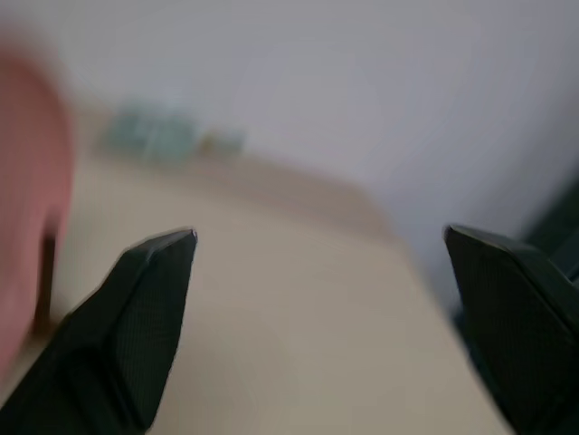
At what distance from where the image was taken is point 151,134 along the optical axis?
54.1cm

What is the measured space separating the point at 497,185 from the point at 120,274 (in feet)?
3.090

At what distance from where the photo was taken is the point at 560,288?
6.4 cm

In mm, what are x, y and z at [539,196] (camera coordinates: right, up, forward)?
(633, 54, 882)

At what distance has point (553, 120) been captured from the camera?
786mm

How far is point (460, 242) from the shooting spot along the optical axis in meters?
0.093

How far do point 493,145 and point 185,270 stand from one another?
0.868m

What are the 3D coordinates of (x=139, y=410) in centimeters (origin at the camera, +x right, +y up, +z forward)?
(-2.7, -3.5, 6.5)

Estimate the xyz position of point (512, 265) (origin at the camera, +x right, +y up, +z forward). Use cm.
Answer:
(4.5, -1.0, 7.1)

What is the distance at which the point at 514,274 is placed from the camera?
0.070 metres

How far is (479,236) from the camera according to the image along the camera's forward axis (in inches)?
3.38

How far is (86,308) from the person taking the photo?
60 mm

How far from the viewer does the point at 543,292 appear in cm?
6.3

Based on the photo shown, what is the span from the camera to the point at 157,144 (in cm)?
53.0

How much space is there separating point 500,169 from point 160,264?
3.009 ft

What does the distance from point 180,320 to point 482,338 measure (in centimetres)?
7.2
